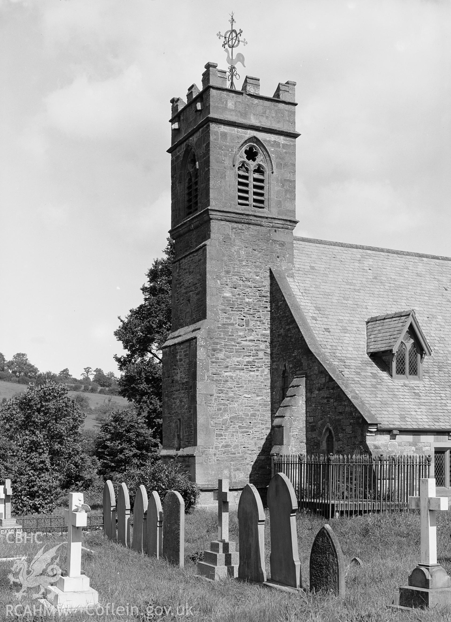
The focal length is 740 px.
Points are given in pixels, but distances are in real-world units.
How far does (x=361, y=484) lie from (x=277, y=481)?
33.9ft

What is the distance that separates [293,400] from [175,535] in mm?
10872

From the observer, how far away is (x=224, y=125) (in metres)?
28.0

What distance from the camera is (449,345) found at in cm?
2855

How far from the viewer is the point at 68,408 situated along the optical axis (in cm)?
3425

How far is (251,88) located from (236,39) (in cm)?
252

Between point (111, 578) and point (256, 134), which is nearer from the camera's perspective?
point (111, 578)

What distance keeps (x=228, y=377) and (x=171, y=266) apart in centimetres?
1220

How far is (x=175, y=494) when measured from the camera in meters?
15.3

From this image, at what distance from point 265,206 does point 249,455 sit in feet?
30.9

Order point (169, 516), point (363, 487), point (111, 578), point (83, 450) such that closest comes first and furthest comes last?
point (111, 578), point (169, 516), point (363, 487), point (83, 450)

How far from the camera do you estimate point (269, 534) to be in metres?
15.1

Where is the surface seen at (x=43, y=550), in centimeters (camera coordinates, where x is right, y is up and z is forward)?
(-363, -477, 1480)

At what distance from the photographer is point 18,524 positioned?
23.2 meters

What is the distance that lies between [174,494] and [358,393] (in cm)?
1016

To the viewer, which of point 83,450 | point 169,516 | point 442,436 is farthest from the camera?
point 83,450

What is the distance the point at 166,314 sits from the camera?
42031 millimetres

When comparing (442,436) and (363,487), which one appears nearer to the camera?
(363,487)

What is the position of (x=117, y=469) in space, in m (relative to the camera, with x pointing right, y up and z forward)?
(-5.18, -7.61, 35.72)

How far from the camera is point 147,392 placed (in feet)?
134

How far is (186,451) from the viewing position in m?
26.2

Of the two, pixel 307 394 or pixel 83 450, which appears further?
pixel 83 450

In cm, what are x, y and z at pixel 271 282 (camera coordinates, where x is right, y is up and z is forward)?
(173, 107, 2814)
